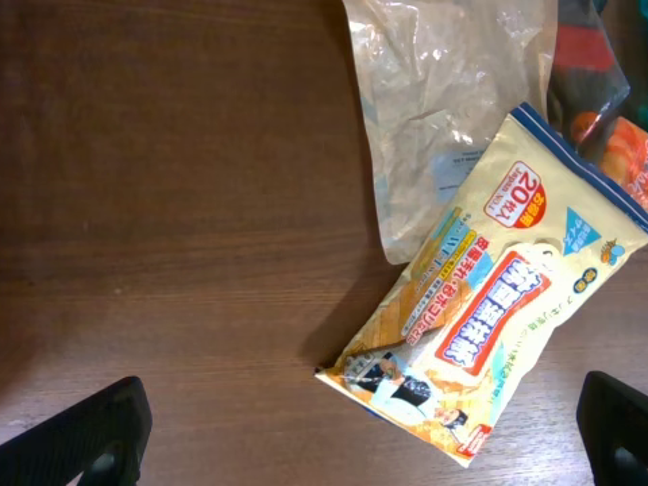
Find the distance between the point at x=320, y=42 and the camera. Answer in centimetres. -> 30 centimetres
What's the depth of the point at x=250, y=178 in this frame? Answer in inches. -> 12 inches
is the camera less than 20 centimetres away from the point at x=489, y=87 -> no
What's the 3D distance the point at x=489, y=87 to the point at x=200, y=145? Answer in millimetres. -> 195 millimetres
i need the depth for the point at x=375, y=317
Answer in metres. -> 0.29 metres
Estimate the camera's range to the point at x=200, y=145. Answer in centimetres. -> 30 centimetres
